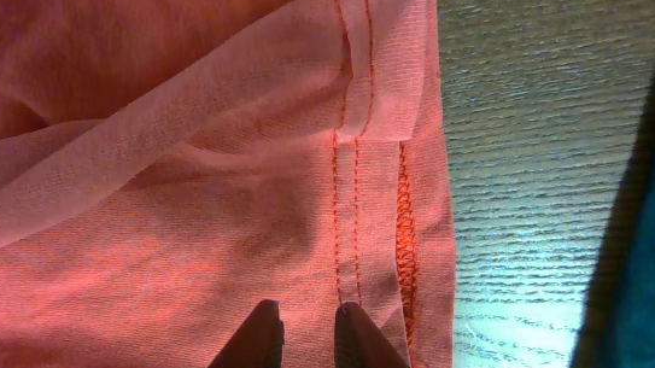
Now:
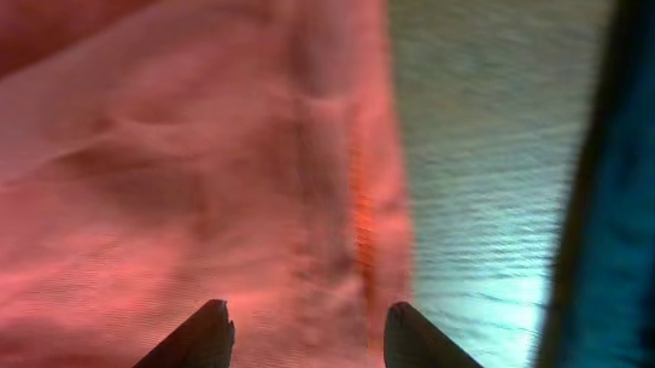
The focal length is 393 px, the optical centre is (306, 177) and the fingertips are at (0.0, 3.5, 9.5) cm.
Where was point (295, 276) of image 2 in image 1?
[336, 295]
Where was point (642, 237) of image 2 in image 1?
out of view
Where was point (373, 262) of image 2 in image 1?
[415, 283]
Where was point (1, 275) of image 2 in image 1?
[40, 284]
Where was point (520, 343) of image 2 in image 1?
[554, 367]
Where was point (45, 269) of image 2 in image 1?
[83, 279]
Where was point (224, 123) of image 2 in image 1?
[279, 141]
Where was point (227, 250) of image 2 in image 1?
[270, 267]
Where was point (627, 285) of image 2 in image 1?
out of view
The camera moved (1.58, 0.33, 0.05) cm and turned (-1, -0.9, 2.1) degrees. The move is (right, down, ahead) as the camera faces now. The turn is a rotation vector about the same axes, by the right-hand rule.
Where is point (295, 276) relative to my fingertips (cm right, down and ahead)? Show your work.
In image 1: (336, 295)
Lens distortion: small
With the camera's turn undone = (336, 295) rotated by (1, 0.9, -2.1) degrees = (346, 286)
Shift in x = 346 - 295 = 51 px
Pixels from centre = 346 - 306 = 40 px
Depth = (focal length · move right - pixels from centre · move ahead) / shift = (393 · 1.58 - 40 · 0.05) / 51 = (620.94 - 2) / 51 = 618.94 / 51 = 12.1 cm
Right of the camera = (x - centre x) · depth / focal length = (295 - 306) · 12.1 / 393 = -0.3 cm
Down from the camera = (y - centre y) · depth / focal length = (276 - 177) · 12.1 / 393 = 3.0 cm
From the fingertips = (right, down, depth) - fingertips = (-0.3, 3.0, 12.1) - (0.0, 3.5, 9.5) = (-0.3, -0.5, 2.6) cm
Between the fingers? no
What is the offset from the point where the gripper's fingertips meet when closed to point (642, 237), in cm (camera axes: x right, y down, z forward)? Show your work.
In image 1: out of view, so can't triangulate
Depth ≈ 10.4 cm
Right of the camera = (x - centre x) · depth / focal length = (642 - 306) · 10.4 / 393 = 8.9 cm
Down from the camera = (y - centre y) · depth / focal length = (237 - 177) · 10.4 / 393 = 1.6 cm
From the fingertips = (right, down, depth) - fingertips = (8.9, 1.6, 10.4) - (0.0, 3.5, 9.5) = (8.9, -1.9, 0.9) cm
Between the fingers? no
